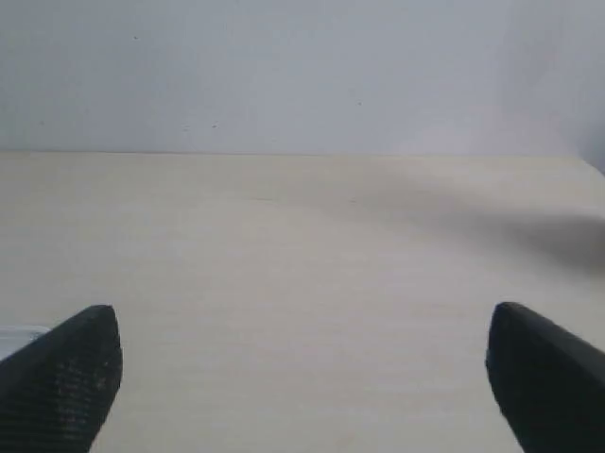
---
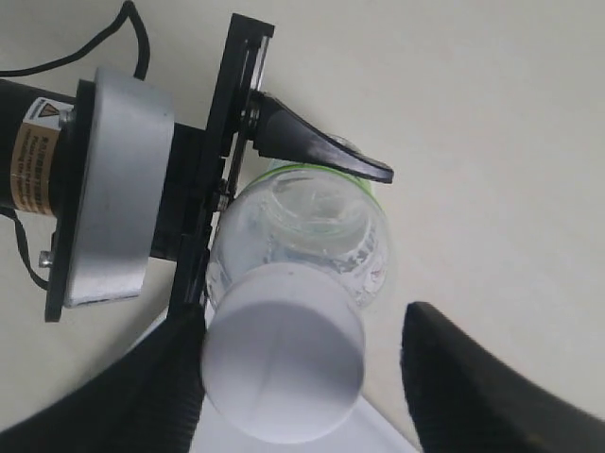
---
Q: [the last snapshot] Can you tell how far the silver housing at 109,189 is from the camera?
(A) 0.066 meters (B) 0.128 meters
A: B
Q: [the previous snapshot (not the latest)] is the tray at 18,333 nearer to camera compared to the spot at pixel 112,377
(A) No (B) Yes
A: A
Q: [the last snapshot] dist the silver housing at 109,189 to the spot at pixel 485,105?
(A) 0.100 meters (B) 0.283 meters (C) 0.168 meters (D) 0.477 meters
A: B
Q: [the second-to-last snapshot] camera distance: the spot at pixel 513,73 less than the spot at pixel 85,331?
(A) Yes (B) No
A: B
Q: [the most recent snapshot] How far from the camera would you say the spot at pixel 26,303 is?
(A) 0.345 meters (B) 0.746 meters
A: A
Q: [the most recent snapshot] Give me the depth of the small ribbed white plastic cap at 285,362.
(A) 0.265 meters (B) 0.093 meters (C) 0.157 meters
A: B
